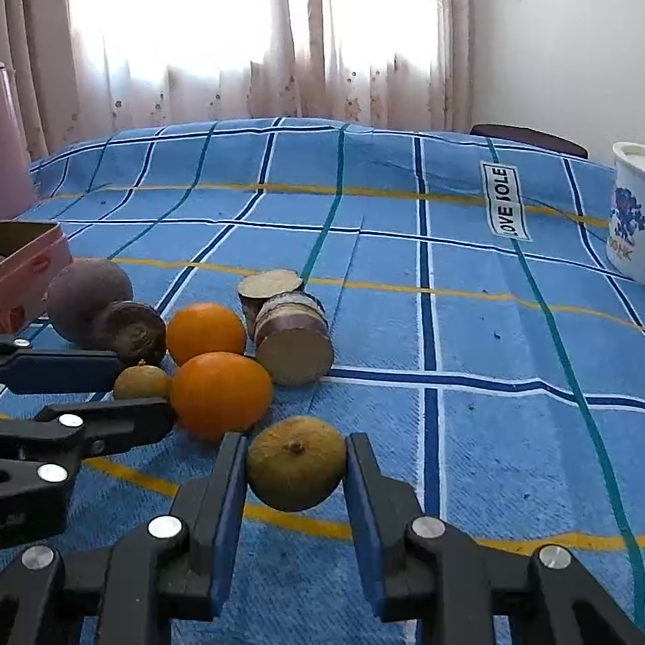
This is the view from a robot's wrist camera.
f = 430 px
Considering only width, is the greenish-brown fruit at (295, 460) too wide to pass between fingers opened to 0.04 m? Nope
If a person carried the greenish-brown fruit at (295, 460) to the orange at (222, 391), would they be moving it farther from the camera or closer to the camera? Farther
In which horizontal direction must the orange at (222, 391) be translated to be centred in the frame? Right
